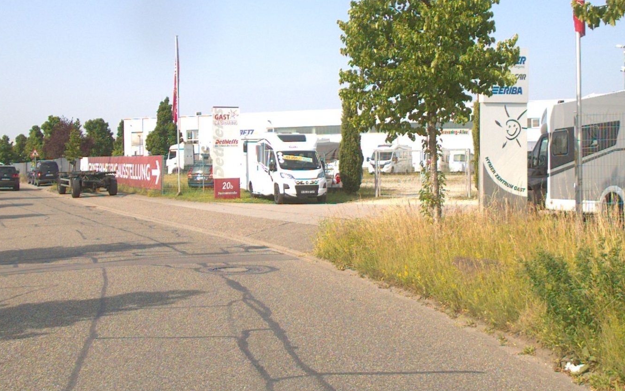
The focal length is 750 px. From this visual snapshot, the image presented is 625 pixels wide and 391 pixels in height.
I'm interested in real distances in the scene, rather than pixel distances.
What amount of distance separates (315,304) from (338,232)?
4197mm

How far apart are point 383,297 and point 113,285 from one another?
369 cm

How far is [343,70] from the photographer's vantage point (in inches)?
477

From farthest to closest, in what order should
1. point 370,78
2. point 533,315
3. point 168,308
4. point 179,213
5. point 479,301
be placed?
point 179,213
point 370,78
point 168,308
point 479,301
point 533,315

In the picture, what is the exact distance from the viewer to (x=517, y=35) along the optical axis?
11.2m

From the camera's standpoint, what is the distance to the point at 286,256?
1361 cm

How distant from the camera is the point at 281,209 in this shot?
87.2ft

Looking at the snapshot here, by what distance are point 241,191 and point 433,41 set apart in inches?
1147

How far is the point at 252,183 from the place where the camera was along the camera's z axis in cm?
3366

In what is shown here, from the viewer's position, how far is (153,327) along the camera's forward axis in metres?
7.44

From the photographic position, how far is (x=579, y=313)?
19.7 feet

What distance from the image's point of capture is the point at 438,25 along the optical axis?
34.4ft

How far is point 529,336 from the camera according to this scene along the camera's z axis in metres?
6.78

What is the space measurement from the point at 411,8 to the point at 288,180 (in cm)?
1803

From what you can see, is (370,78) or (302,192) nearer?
(370,78)

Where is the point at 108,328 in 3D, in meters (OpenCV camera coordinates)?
(-2.02, 1.25, 7.44)

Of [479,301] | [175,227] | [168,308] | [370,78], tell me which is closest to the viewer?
[479,301]

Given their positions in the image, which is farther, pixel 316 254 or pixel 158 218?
pixel 158 218

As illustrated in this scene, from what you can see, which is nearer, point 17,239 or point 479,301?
point 479,301

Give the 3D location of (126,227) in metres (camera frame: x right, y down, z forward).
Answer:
(-5.30, 0.88, 21.34)

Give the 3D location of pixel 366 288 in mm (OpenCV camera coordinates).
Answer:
(703, 1151, 9861)

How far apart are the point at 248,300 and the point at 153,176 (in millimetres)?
32460

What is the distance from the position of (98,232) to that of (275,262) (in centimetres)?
887
